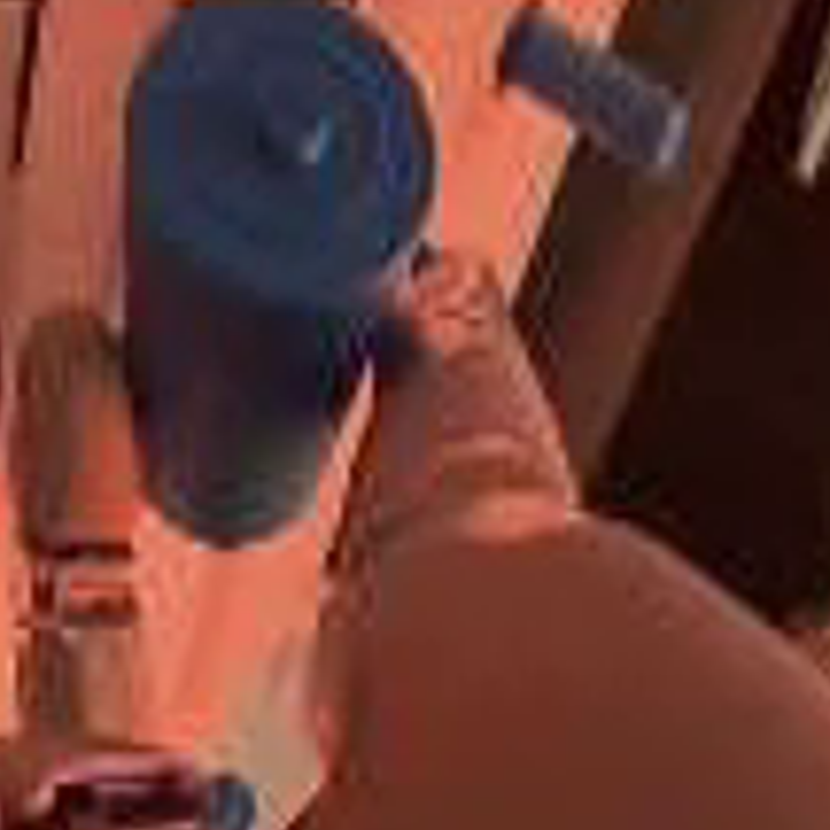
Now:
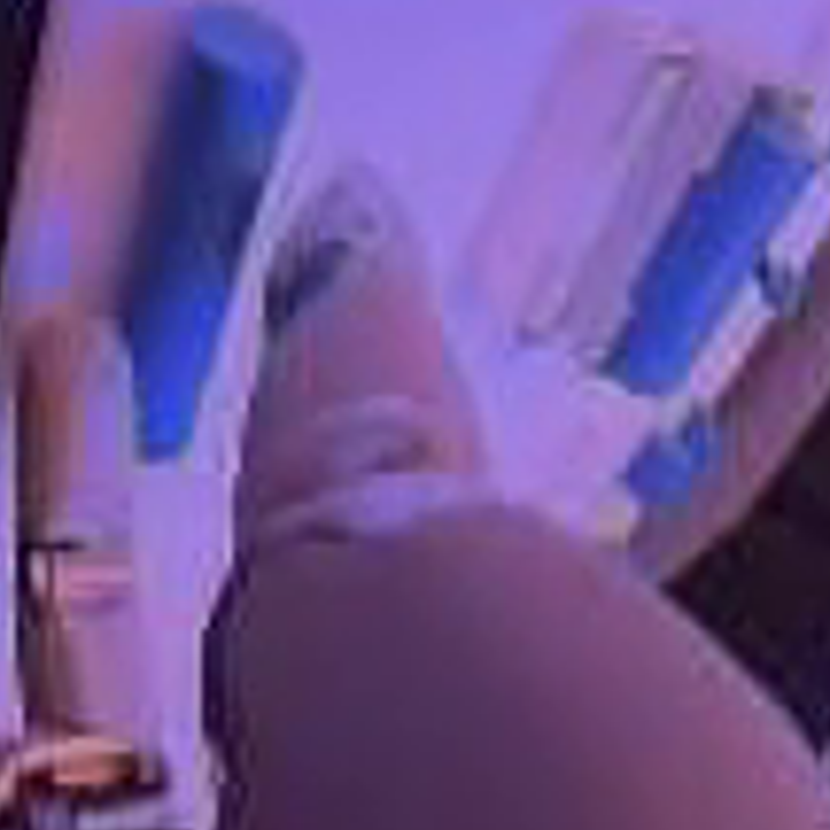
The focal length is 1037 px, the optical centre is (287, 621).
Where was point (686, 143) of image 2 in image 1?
[89, 125]
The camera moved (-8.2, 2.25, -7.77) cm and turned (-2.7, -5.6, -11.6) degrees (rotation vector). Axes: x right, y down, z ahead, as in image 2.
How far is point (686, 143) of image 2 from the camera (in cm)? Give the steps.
Match in image 1: (89, 125)
Lens distortion: too large to triangulate
Estimated depth ≈ 19.2 cm
